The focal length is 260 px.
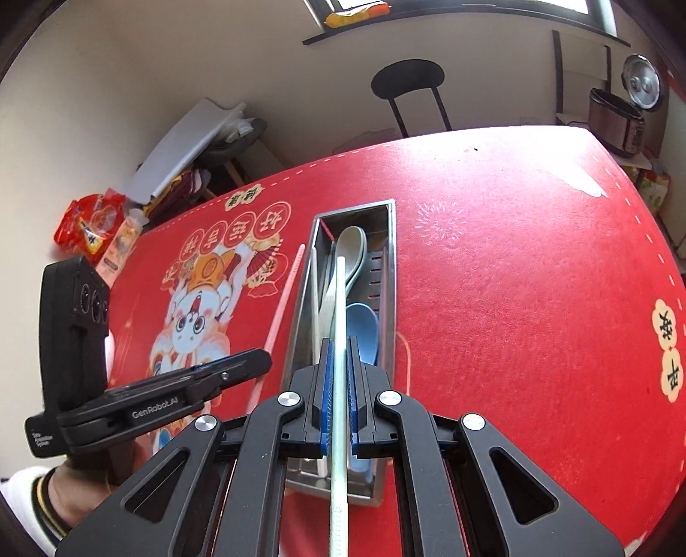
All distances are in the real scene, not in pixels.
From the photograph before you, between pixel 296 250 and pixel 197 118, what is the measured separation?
3.457ft

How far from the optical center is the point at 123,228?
67.1cm

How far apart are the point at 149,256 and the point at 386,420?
2.456 feet

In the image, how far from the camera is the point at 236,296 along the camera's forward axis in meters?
0.354

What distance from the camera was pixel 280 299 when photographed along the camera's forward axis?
31.8 cm

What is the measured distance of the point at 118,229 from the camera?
64.8 centimetres

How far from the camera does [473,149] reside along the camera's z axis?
0.322 meters

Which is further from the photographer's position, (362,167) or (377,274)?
(362,167)

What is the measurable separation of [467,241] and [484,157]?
0.532 feet

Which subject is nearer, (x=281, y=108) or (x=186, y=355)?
(x=186, y=355)

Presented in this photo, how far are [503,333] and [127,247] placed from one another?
101.3cm

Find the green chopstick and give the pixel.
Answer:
(339,309)

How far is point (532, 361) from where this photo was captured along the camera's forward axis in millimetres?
175

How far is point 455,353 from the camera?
209mm

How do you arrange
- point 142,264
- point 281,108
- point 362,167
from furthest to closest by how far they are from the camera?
point 281,108 → point 142,264 → point 362,167

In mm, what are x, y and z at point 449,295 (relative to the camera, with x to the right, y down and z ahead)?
(106, 10, 238)

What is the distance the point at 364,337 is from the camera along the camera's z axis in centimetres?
23.1

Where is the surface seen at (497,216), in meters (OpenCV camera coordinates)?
(0.181, -0.078, 0.257)
